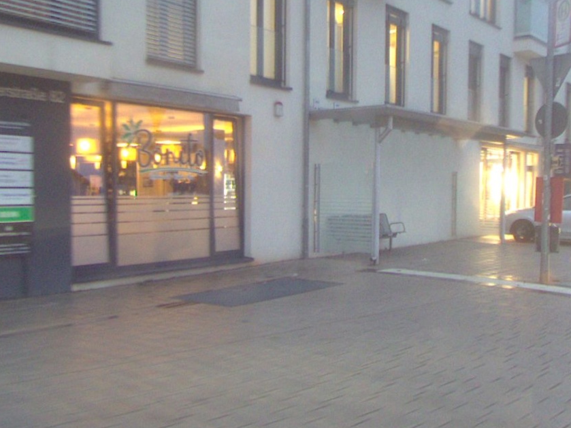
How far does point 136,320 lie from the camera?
7.44m

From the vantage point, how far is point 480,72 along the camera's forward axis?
70.1 feet

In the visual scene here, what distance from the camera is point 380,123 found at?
1327cm

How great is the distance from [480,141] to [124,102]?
13.3 meters

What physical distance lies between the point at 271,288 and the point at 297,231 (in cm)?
400

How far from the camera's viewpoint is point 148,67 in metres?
10.6

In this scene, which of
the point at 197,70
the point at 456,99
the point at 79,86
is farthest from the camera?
the point at 456,99

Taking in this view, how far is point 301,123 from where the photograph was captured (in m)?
13.8

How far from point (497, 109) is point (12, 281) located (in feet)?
56.8

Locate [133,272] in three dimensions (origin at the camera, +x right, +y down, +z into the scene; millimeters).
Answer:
(-2359, 873, 10423)

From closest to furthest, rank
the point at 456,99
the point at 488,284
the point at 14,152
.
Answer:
1. the point at 14,152
2. the point at 488,284
3. the point at 456,99

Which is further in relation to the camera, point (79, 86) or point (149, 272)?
point (149, 272)

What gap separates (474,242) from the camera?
18.1 metres

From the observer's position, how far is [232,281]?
10.5 metres

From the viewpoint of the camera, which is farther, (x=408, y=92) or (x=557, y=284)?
(x=408, y=92)

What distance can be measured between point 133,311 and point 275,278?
3.18m

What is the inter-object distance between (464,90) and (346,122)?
21.2 feet

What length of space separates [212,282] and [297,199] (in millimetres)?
3803

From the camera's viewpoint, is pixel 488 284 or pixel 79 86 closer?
pixel 79 86

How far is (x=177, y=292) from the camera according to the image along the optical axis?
9455mm

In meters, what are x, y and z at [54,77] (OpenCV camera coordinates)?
(-3.20, -1.81, 9.26)

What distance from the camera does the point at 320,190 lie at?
46.9 ft

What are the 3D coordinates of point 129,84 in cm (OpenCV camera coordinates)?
(-234, -187, 1006)
